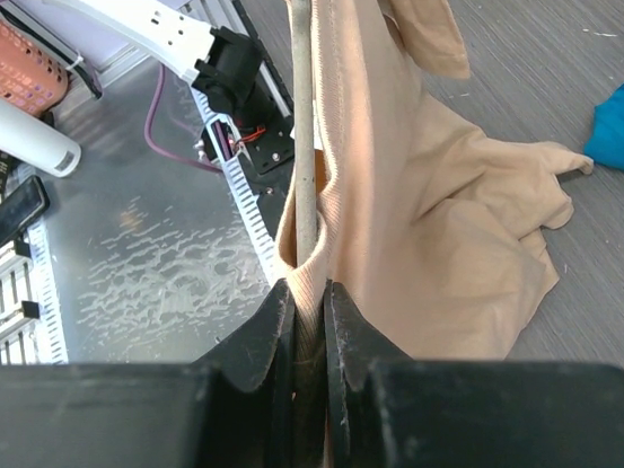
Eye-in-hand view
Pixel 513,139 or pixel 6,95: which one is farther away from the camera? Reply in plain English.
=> Pixel 6,95 sits farther back.
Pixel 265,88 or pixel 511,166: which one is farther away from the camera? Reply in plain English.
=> Pixel 265,88 sits farther back.
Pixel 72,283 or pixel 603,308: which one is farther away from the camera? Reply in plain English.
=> Pixel 72,283 sits farther back.
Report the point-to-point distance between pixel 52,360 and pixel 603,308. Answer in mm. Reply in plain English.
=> 735 millimetres
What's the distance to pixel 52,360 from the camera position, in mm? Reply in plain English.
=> That's 669 millimetres.
